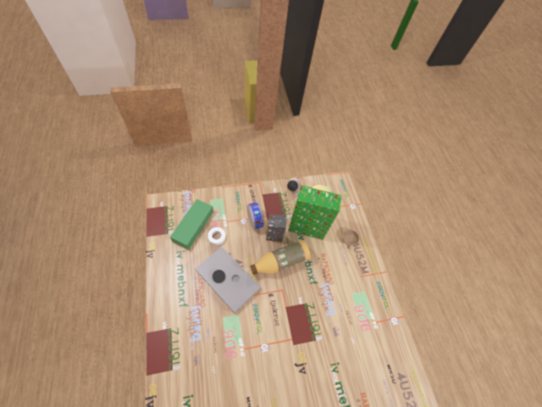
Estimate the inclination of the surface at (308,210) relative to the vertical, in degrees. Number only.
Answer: 0
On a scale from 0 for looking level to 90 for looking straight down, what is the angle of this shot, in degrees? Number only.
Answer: 60
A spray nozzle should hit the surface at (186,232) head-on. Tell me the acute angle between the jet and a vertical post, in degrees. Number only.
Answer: 0
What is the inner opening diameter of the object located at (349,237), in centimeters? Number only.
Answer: 5.2
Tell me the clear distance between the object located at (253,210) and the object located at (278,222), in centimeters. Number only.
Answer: 1.2
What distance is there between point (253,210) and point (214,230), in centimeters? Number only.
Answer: 14.3
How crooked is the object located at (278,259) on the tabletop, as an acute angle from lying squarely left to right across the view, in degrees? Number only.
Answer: 23
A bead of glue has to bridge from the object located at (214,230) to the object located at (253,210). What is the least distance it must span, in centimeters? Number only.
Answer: 8.9
